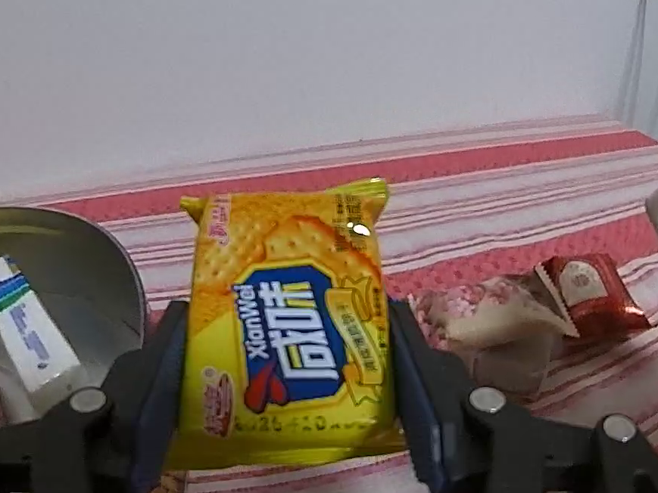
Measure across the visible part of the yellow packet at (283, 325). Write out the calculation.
True span ≈ 4.4 cm
Edge pixels: (187, 331), (387, 319)
Apparent span = √((387 − 187)² + (331 − 319)²) = 200 px
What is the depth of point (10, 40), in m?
0.324
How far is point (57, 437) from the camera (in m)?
0.062
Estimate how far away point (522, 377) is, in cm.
16.9
